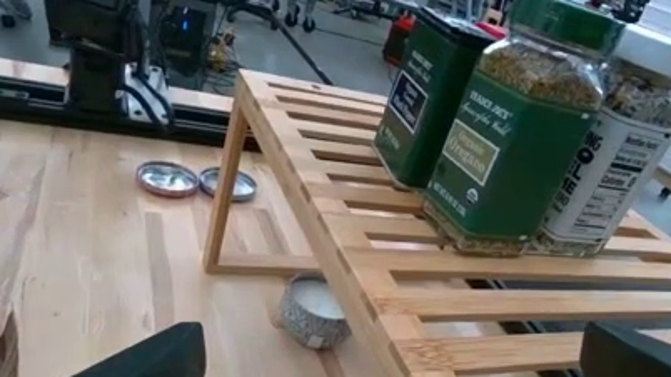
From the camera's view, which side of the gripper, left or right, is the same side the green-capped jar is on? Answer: right
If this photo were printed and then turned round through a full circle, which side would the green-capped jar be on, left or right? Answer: right
